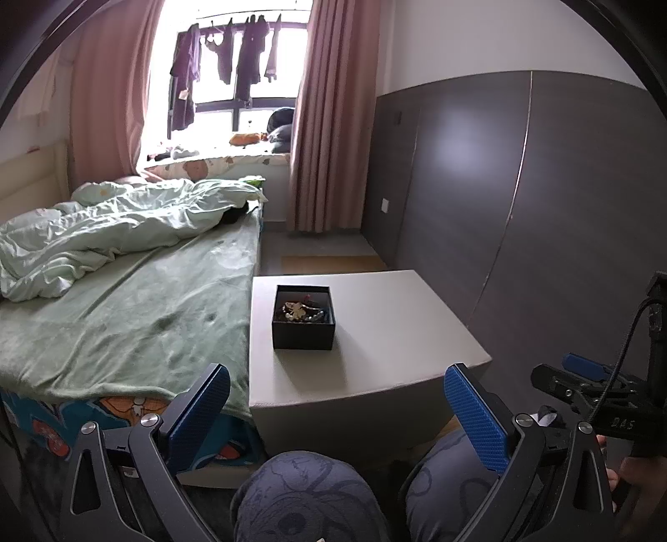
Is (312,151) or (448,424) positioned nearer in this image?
(448,424)

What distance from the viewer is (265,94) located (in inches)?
80.93

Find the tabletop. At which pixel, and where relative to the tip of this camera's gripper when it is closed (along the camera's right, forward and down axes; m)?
(375, 309), offset (0.087, 0.417, 0.006)

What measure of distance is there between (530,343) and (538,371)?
68.5cm

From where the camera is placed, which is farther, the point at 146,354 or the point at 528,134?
the point at 528,134

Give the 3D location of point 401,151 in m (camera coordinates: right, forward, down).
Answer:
(0.398, 1.346, -0.835)

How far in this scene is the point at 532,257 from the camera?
61.1 centimetres

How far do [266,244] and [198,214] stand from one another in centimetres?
102.6

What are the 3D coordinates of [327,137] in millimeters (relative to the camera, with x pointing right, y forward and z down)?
(-52, 1573, -1065)

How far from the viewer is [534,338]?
60.9 centimetres

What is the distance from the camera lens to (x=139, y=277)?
0.554m

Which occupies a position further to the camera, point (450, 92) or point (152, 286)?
point (450, 92)

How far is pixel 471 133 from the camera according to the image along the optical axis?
0.782 m

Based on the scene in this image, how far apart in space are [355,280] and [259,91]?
8.553 ft

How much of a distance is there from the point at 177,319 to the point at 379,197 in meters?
1.575

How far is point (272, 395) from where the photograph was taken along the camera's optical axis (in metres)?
0.340

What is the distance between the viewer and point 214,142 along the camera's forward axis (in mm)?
2069

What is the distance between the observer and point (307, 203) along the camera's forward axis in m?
1.824
